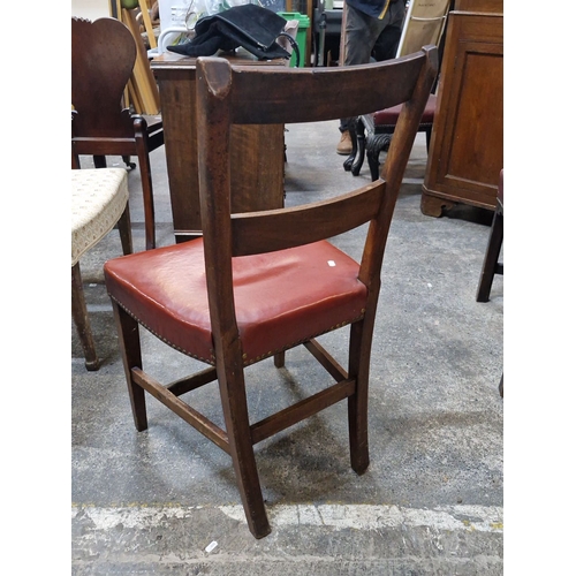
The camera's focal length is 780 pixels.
- Estimate the real-world distance between the chair top rail @ (312, 82) and the balloon back chair @ (104, 105). Roughly is fine.
- 5 ft or so.
- What's the camera's distance to the chair top rail? Roughly is fine.
- Estimated at 4 ft.
- At what distance from the camera does the chair back rest @ (286, 108) appear? Roughly is fine.
- Estimated at 4 ft.
- Could you estimate how much farther the spot at pixel (228, 29) is from the camera than the red leather seat @ (259, 296)? Roughly is fine.
- Around 3 ft, I think.
- How distant is the spot at pixel (442, 274) from the chair back rest @ (286, 108)? Roughly is fine.
- Around 5 ft, point to point.
- Say the depth of the balloon back chair @ (104, 105). Roughly is fine.
- The camera is 9 ft from the balloon back chair @ (104, 105).
